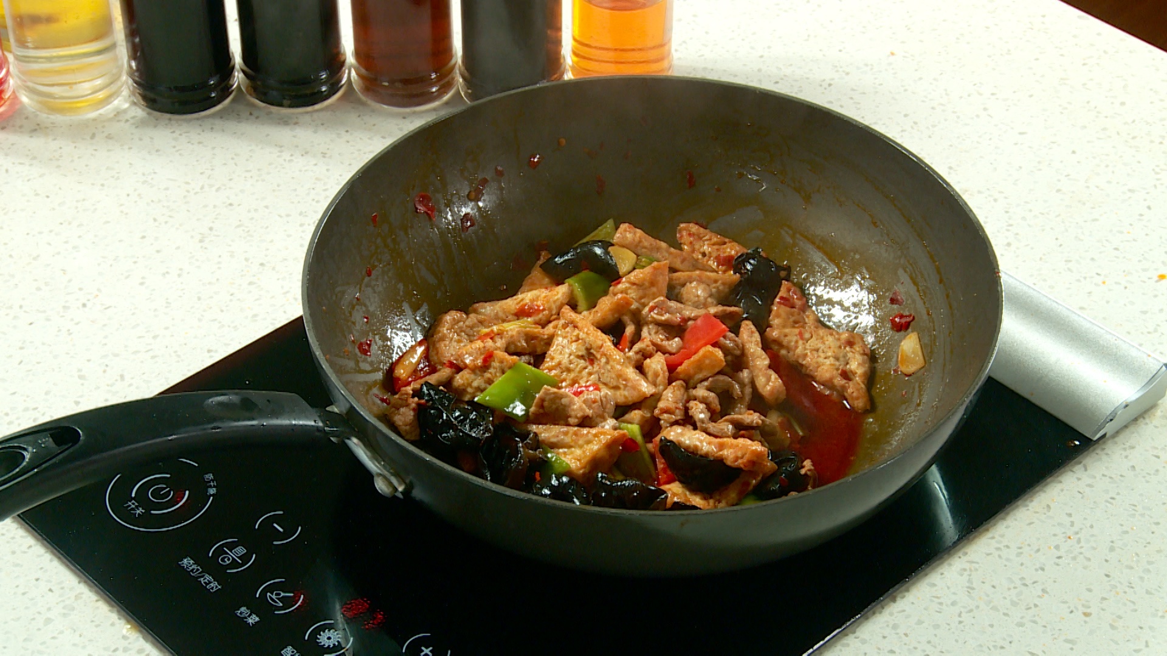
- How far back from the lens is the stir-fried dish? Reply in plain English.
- Somewhere near 28.7 inches.
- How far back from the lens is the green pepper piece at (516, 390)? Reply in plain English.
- Somewhere near 28.0 inches.
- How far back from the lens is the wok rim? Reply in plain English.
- Somewhere near 22.4 inches.
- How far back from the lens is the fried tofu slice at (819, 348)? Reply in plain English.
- Somewhere near 29.8 inches.
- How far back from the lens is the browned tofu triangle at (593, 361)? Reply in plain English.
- Somewhere near 29.0 inches.
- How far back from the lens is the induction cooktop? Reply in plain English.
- Somewhere near 25.3 inches.
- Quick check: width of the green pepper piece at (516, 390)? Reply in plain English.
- Somewhere near 1.0 inches.
